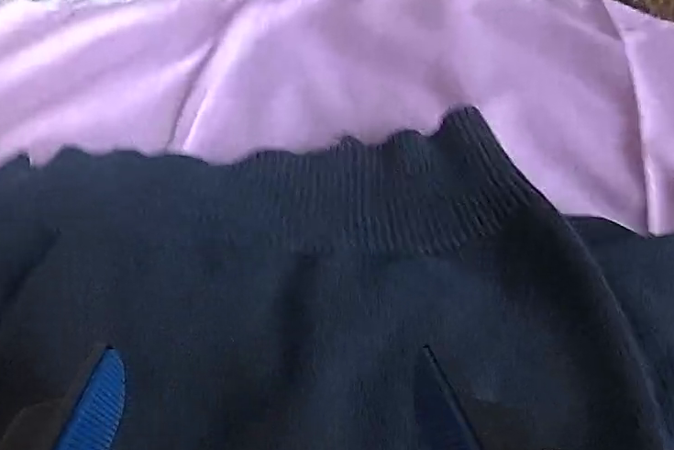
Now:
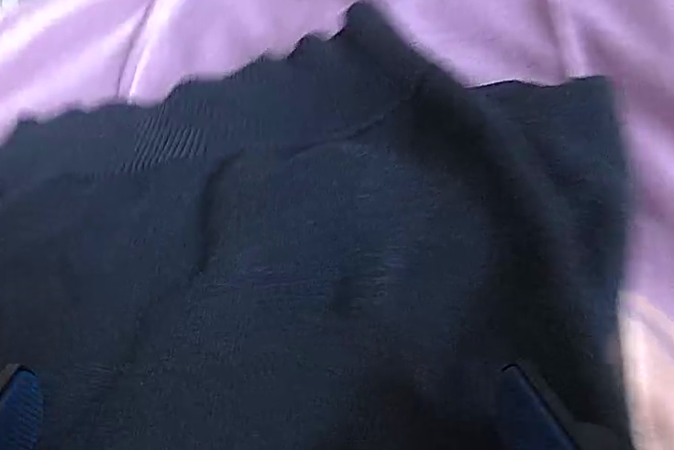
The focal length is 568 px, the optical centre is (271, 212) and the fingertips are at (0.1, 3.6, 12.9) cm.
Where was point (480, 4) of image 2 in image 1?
[568, 123]
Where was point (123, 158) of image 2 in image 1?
[187, 222]
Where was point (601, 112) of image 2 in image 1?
out of view
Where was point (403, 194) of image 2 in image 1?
[489, 325]
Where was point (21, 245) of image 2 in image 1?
[64, 297]
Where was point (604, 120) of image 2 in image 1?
out of view
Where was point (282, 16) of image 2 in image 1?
[359, 90]
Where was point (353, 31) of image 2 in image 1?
[454, 138]
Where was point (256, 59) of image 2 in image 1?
[339, 140]
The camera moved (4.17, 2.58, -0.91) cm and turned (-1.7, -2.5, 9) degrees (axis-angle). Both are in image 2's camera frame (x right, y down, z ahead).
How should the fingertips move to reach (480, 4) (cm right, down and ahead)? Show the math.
In image 1: (568, 123)
Lens distortion: too large to triangulate
Depth ~ 22.9 cm
Right of the camera ~ 9.3 cm
Down from the camera ~ -9.3 cm
From the fingertips = (right, down, depth) - fingertips = (9.3, -9.3, 22.9) - (0.1, 3.6, 12.9) = (9.2, -12.9, 10.0) cm
Would closing now pinch that exact spot? no
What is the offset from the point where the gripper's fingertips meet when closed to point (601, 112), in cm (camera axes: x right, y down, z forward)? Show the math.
In image 1: out of view, so can't triangulate
Depth ~ 16.1 cm
Right of the camera ~ 10.8 cm
Down from the camera ~ -3.3 cm
From the fingertips = (right, down, depth) - fingertips = (10.8, -3.3, 16.1) - (0.1, 3.6, 12.9) = (10.7, -6.9, 3.2) cm
Would closing now pinch that exact spot? no
